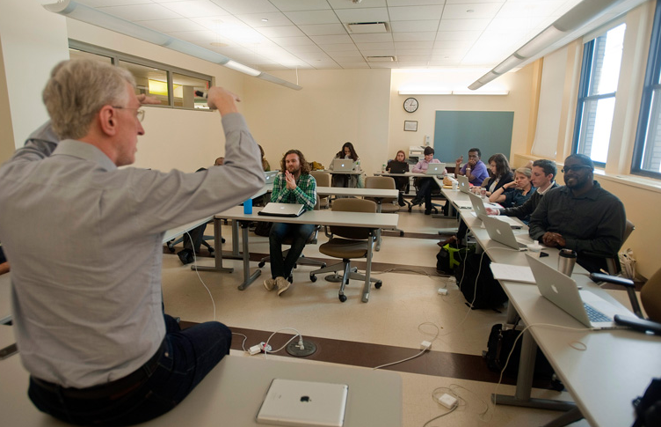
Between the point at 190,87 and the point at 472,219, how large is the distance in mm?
6397

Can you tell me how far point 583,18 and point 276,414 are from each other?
12.4 ft

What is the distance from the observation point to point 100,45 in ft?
18.1

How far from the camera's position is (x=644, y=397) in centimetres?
99

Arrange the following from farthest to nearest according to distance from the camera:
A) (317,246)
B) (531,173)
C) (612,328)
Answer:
(317,246)
(531,173)
(612,328)

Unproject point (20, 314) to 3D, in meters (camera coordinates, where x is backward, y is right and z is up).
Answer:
(-0.99, -0.81, -0.27)

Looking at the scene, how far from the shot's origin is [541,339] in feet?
4.95

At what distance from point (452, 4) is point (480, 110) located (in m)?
5.64

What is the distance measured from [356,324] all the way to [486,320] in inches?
43.5

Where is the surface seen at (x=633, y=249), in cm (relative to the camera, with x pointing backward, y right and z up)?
(-442, 342, -41)

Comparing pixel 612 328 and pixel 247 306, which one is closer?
pixel 612 328

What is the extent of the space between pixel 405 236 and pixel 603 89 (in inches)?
157

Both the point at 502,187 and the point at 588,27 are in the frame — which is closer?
the point at 502,187

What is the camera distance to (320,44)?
22.6 ft

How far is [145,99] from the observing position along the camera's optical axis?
1.11 m

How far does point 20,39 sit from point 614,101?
6938 mm

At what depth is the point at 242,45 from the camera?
7026 mm

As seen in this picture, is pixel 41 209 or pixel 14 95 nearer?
pixel 41 209

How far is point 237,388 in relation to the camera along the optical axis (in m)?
1.28

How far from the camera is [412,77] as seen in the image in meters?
10.1

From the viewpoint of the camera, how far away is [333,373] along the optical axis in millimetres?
1370

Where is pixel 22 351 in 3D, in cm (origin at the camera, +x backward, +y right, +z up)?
(-98, -80, -36)

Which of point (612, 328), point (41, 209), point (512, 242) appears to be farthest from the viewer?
point (512, 242)
